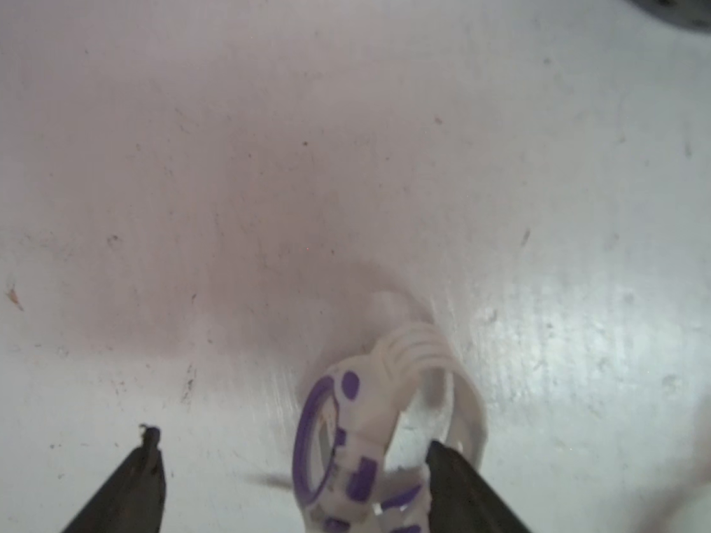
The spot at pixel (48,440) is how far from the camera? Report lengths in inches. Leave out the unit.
5.2
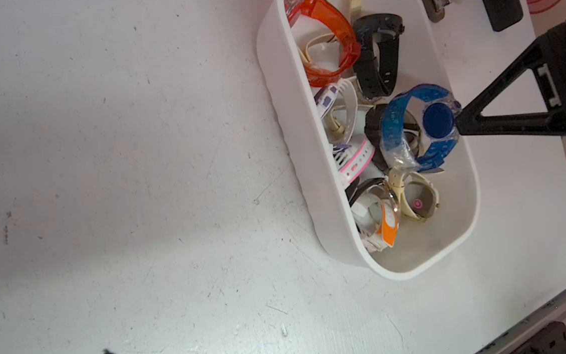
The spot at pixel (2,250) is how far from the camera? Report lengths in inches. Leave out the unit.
7.4
